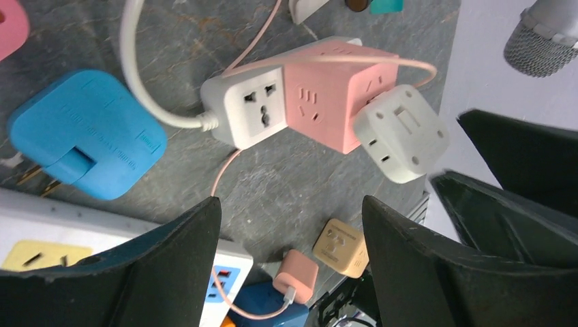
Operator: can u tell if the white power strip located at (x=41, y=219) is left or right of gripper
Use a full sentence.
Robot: For alignment with the white power strip located at (x=41, y=219), the direction of travel is left.
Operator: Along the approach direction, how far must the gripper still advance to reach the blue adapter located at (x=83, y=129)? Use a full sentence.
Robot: The blue adapter located at (x=83, y=129) lies ahead of the gripper tips, along the gripper axis, by 0.032 meters.
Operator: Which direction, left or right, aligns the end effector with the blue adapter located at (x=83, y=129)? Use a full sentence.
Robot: To grasp the blue adapter located at (x=83, y=129), the jaws have to slide left.
